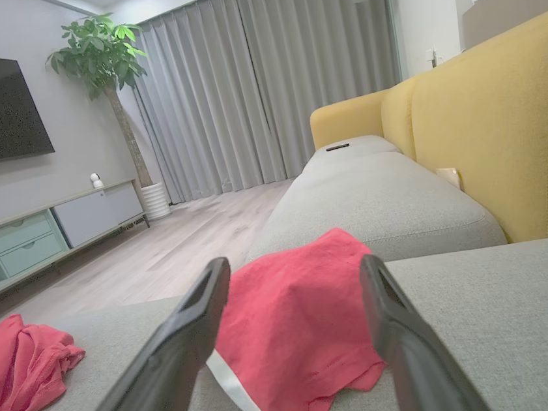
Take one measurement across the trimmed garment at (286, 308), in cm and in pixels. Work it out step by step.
Real span ≈ 13.0 cm
Opposite edges: (248, 264), (356, 389)
Apparent span = √((356 - 248)² + (389 - 264)²) = 165 px
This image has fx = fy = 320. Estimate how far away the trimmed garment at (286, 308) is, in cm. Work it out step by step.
Depth = focal length × real span / apparent span = 320 × 13.0 / 165 = 25.2 cm
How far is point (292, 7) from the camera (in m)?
3.287
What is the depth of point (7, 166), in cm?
230.0
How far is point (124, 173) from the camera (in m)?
3.490
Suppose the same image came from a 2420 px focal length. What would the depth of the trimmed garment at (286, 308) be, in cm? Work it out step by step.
Depth = focal length × real span / apparent span = 2420 × 13.0 / 165 = 190.7 cm
